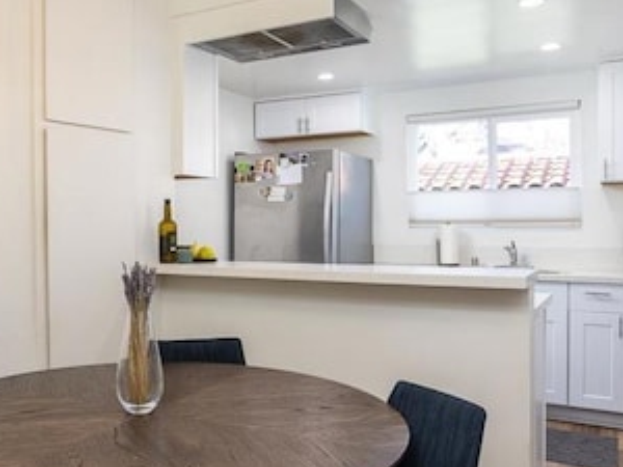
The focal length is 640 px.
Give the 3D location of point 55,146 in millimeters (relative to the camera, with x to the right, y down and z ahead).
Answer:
(-1024, -349, 2440)

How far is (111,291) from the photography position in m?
2.75

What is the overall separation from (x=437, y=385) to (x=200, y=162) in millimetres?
1601

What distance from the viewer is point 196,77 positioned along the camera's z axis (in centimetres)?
330

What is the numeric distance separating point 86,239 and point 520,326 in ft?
5.62

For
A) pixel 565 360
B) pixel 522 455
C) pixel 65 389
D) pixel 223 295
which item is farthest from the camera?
pixel 565 360

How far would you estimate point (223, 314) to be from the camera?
9.94ft

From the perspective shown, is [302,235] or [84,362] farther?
[302,235]

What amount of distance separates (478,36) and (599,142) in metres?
1.33

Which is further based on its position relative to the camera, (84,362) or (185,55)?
(185,55)

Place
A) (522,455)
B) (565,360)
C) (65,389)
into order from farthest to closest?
(565,360) → (522,455) → (65,389)

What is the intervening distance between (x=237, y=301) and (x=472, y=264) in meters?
2.52

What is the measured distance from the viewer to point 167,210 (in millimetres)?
3141

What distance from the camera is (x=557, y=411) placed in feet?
14.6

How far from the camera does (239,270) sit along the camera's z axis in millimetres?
2866

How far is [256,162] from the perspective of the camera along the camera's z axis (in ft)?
15.1

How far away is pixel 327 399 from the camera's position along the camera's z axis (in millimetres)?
1747

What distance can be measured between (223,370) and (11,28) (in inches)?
59.2

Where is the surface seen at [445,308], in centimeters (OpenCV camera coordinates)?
(49, 29, 260)

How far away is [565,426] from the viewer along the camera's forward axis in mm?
4320

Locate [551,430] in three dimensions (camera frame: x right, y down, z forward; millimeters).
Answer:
(1413, 1200, 4213)

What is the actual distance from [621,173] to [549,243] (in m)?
0.67

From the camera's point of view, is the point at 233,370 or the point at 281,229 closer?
the point at 233,370
